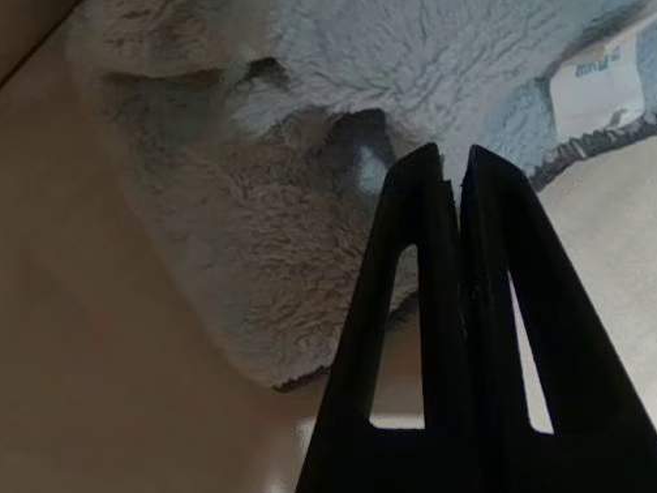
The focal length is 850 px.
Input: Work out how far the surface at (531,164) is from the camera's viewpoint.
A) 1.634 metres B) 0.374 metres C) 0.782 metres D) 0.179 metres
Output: D
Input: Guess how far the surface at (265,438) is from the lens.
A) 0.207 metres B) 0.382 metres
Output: A
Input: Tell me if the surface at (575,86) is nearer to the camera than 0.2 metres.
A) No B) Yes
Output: B
